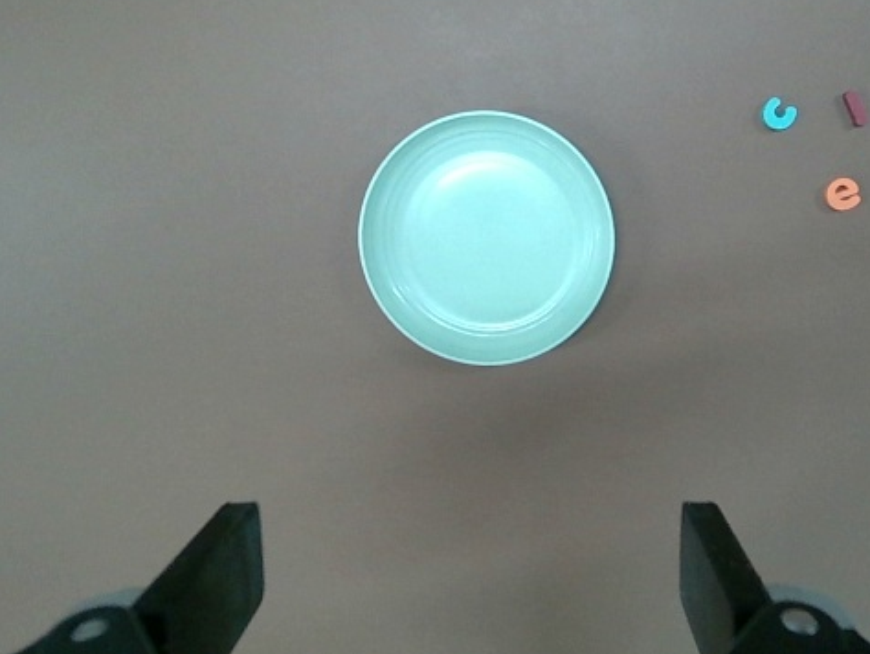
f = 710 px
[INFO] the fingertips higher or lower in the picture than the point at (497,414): lower
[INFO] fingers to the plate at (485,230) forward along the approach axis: 407 millimetres
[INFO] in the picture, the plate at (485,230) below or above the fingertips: above
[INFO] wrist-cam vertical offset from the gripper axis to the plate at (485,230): up: 41 millimetres
